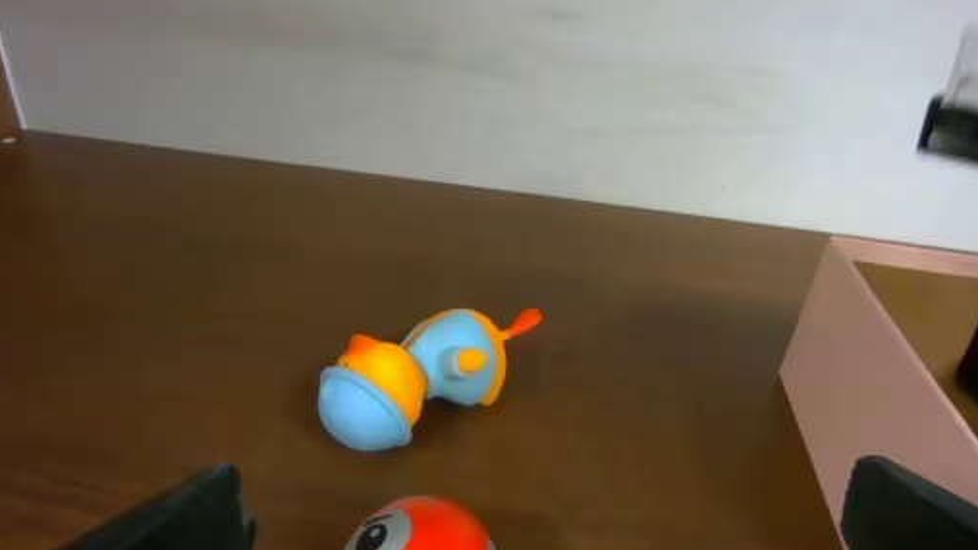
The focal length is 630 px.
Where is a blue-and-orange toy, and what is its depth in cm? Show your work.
Location: (446, 363)
Endpoints: (319, 405), (504, 357)
Span in the image = √((504 − 319)² + (405 − 357)²) = 191 px
Real span ≈ 9.7 cm
Distance = focal length × real span / span in the image = 630 × 9.7 / 191 = 32.0 cm
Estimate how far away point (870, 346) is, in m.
0.30
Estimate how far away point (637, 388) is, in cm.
38.7
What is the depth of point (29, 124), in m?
0.64
